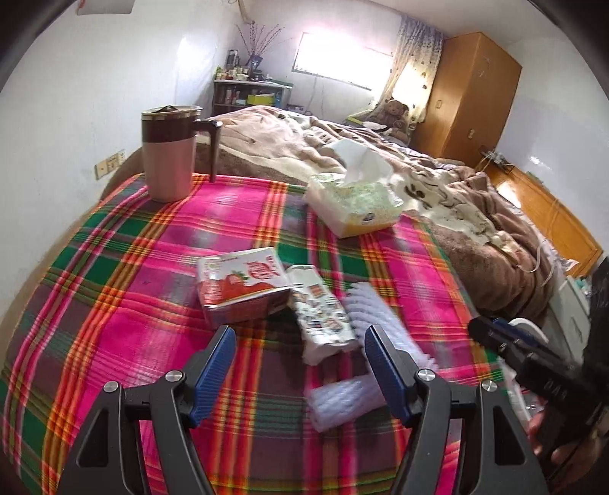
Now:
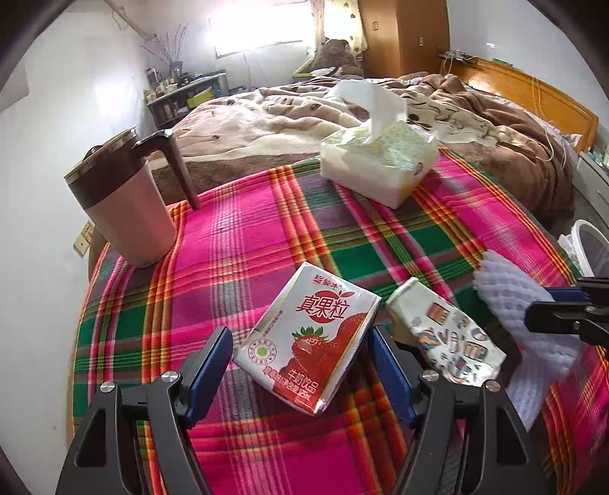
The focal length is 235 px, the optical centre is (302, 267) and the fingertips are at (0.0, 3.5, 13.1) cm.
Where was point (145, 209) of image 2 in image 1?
[180, 165]
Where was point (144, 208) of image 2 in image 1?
[180, 164]
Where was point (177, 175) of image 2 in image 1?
[210, 154]
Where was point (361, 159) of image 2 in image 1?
[328, 195]
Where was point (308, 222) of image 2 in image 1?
[276, 221]
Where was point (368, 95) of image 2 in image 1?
[355, 154]
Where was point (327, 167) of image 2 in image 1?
[308, 194]
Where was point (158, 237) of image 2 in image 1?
[179, 187]
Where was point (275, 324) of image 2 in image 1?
[229, 261]
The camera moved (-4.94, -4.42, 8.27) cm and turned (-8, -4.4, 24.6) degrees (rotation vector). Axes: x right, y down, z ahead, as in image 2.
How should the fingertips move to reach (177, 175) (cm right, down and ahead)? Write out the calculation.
In image 1: (210, 154)
Lens distortion: noticeable, but triangulation still works here
With the camera's turn undone = (210, 154) rotated by (8, 4.4, -24.6) degrees = (178, 165)
Disparity in y = 165 - 175 = -10 px
Pixels from centre = 165 - 267 = -102 px
Depth = (focal length * move down - pixels from centre * move ahead) / disparity = (235 * (-4.42) - (-102) * 8.27) / (-10) = (-1038.7 - (-843.54)) / (-10) = -195.16 / (-10) = 19.5 cm
Right of the camera ≈ -12.3 cm
Down from the camera ≈ -9.1 cm
From the fingertips = (right, down, depth) - fingertips = (-12.3, -9.1, 19.5) - (0.0, 3.5, 13.1) = (-12.3, -12.6, 6.4) cm
Between the fingers? no
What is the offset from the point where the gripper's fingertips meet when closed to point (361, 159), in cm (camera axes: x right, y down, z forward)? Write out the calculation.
In image 1: (328, 195)
Lens distortion: too large to triangulate
Depth ≈ 20.2 cm
Right of the camera ≈ 5.7 cm
Down from the camera ≈ -10.3 cm
From the fingertips = (right, down, depth) - fingertips = (5.7, -10.3, 20.2) - (0.0, 3.5, 13.1) = (5.7, -13.8, 7.1) cm
Between the fingers? no
